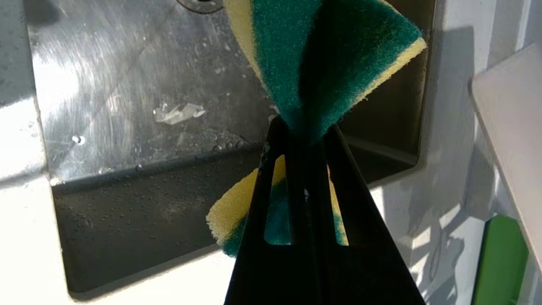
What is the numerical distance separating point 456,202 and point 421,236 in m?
0.114

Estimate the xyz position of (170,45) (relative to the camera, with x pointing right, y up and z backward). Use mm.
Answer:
(-135, 144, -521)

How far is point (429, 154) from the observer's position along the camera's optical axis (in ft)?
1.955

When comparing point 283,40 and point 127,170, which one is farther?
point 127,170

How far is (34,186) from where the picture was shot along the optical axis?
0.258 metres

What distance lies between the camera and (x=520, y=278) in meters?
1.059

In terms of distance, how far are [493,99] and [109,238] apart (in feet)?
1.315

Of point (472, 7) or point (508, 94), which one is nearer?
point (508, 94)

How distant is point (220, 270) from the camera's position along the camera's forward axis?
37.7 centimetres

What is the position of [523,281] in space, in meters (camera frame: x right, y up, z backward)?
(0.678, -0.346, -1.063)

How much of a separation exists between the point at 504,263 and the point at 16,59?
1.041 m

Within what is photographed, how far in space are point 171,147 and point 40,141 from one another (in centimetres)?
29.7

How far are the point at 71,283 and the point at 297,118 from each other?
294 millimetres

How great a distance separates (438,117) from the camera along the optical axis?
588 mm

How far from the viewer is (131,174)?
518 millimetres

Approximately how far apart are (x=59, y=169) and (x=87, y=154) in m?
0.036

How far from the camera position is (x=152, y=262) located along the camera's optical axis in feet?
1.155

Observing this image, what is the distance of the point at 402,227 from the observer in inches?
23.47

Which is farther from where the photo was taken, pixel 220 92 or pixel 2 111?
pixel 220 92

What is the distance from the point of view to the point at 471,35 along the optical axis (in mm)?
594

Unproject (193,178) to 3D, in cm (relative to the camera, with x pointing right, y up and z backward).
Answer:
(-10.4, -3.4, -52.5)

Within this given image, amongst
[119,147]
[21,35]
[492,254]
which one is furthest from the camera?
[492,254]

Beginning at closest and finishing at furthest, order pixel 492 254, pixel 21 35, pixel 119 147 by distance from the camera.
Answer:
pixel 21 35 → pixel 119 147 → pixel 492 254
